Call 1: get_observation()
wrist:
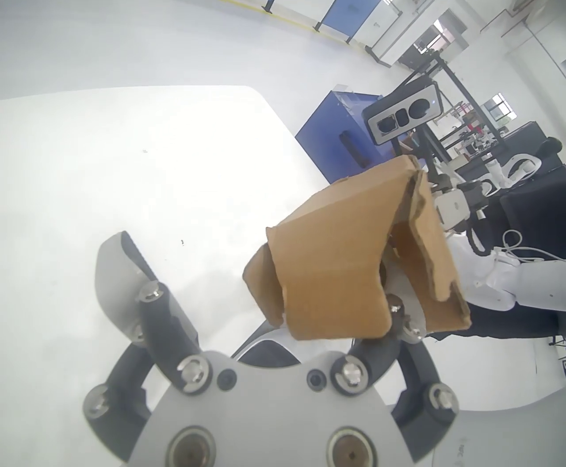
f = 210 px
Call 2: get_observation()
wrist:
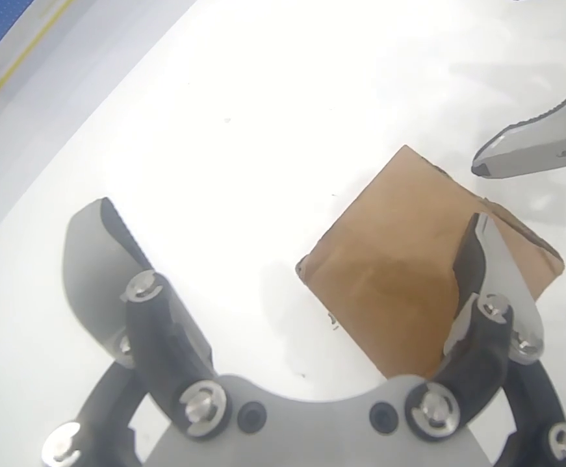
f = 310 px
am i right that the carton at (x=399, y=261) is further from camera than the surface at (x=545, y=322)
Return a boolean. false
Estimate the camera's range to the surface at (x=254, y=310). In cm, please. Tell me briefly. Roughly 24.8 centimetres.
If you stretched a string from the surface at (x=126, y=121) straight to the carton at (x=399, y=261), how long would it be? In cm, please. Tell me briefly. roughly 36.5 centimetres
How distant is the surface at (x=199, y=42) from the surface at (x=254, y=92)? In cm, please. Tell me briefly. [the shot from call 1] roughly 180.9 centimetres
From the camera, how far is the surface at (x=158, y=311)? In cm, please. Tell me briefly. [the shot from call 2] Somewhere near 8.3 centimetres.
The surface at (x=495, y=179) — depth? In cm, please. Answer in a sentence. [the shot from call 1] It's 217.3 centimetres away.
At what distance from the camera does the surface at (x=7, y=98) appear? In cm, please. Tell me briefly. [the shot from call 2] Roughly 220.4 centimetres.
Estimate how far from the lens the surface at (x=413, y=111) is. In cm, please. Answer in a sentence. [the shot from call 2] It's roughly 22.0 centimetres from the lens.
